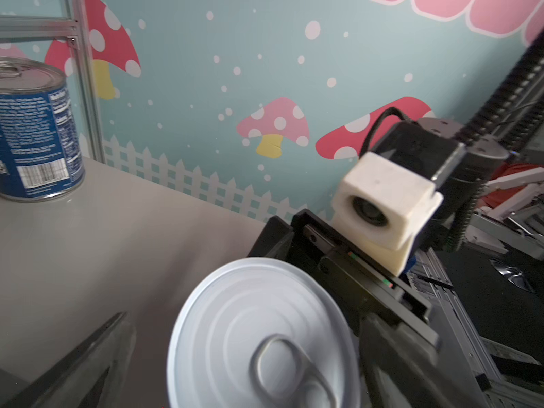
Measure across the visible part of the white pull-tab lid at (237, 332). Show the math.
Real size ~ 7.7 cm
Edge pixels: (172, 332), (352, 332)
Apparent size = 352 - 172 = 180 px
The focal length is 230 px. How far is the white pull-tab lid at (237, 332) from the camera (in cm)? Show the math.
Distance from the camera = focal length * real size / apparent size = 230 * 7.7 / 180 = 9.8 cm
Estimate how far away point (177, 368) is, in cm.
8.6
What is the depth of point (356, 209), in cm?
10.8
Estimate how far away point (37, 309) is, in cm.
17.2
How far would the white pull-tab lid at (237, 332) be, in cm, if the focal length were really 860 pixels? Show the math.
Distance from the camera = focal length * real size / apparent size = 860 * 7.7 / 180 = 36.8 cm
